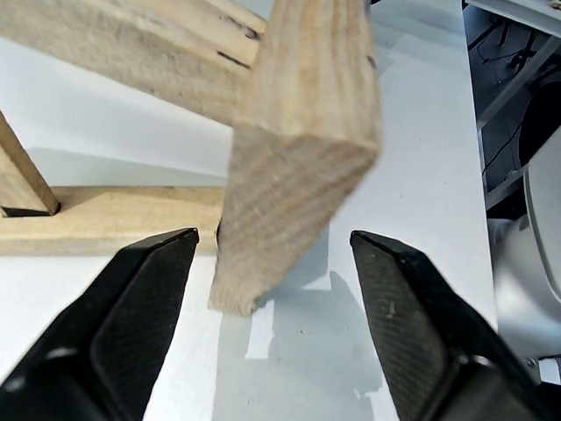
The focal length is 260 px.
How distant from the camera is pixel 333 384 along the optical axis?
151 millimetres

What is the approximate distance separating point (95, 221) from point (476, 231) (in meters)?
0.282

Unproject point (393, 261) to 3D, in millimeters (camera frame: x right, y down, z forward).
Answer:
(29, 10, 69)

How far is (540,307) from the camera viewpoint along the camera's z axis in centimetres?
20.1

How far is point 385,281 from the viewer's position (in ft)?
0.240

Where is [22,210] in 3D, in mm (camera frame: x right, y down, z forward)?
(-140, -8, 142)

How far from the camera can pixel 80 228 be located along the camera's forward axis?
0.480ft

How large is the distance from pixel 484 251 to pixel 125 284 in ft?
0.845

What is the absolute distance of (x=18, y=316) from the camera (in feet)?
0.447

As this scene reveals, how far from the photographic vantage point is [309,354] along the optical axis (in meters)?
0.157

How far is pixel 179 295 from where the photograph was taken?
0.088 m

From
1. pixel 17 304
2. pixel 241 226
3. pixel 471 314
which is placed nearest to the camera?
pixel 471 314

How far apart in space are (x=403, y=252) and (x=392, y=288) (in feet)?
0.034

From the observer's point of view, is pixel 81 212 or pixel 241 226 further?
pixel 81 212

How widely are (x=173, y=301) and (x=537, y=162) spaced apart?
0.269 metres

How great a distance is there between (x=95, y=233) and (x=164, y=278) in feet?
0.322

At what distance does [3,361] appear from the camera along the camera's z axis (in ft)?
0.417

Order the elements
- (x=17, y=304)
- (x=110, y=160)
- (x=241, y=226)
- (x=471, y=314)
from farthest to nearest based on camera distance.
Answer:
(x=110, y=160) > (x=17, y=304) > (x=241, y=226) > (x=471, y=314)

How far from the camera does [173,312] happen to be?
0.274 ft

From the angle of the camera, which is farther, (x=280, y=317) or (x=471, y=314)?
(x=280, y=317)

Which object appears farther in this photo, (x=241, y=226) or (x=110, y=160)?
(x=110, y=160)

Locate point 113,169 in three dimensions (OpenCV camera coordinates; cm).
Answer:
(-12.2, -4.0, 19.3)

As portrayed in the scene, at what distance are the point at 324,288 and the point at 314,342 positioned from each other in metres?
0.035
